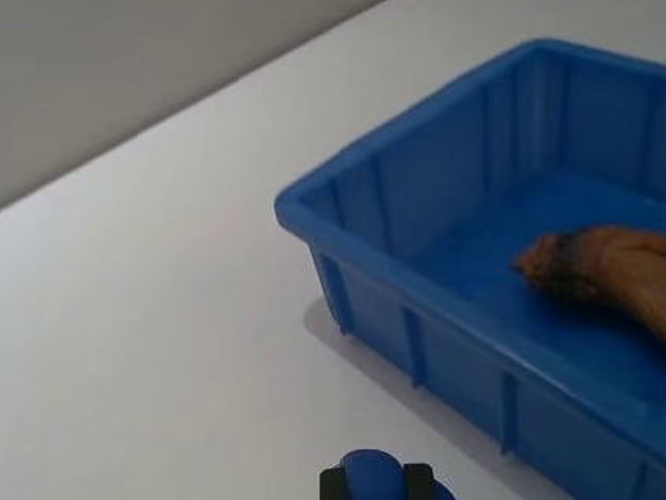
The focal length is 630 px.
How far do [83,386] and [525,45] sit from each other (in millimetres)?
265

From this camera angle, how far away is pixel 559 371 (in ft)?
0.538

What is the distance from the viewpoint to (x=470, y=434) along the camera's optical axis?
0.753 feet

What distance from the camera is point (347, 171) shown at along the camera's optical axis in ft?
0.821

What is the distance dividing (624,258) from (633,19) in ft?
1.058

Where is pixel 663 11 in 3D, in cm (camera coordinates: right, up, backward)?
(25.2, 18.1, -47.4)

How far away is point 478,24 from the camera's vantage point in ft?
1.725

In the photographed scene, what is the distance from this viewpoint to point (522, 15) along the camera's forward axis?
0.524 m

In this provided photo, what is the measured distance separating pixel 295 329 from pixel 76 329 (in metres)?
0.116

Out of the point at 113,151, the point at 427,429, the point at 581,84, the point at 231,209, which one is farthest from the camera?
the point at 113,151

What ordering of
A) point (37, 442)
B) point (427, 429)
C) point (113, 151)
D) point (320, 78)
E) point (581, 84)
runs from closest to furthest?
1. point (427, 429)
2. point (37, 442)
3. point (581, 84)
4. point (113, 151)
5. point (320, 78)

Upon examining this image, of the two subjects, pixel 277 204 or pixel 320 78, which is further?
pixel 320 78

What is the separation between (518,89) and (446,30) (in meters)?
0.245

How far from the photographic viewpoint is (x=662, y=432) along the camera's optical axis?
5.76 inches

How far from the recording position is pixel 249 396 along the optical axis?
262 millimetres

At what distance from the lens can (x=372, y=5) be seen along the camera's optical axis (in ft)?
1.992

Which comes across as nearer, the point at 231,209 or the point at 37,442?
the point at 37,442

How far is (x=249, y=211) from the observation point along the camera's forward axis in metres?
0.371

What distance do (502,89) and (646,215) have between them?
93mm

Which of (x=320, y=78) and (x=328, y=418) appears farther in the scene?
(x=320, y=78)

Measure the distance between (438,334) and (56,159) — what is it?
34.9 centimetres

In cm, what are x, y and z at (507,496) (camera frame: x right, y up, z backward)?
(5.9, -8.4, -20.8)

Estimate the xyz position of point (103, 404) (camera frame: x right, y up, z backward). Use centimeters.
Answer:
(-10.2, -6.8, -27.4)
